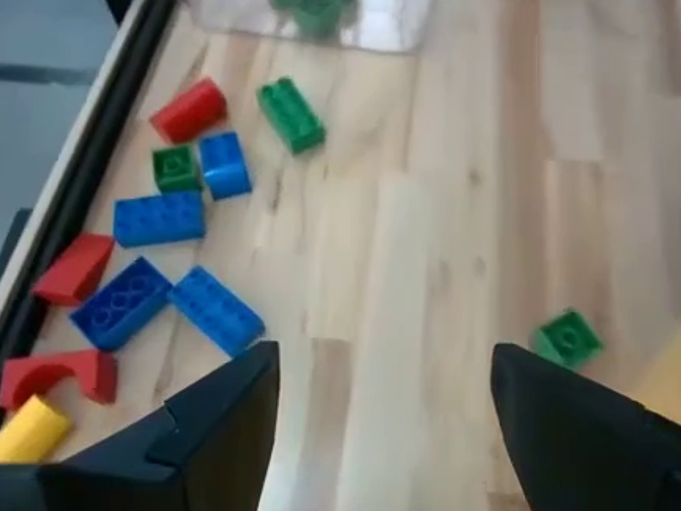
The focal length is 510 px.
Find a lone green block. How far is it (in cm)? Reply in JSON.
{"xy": [566, 338], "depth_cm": 33.0}
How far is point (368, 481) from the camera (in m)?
0.31
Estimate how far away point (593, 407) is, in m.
0.07
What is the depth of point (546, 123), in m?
0.43
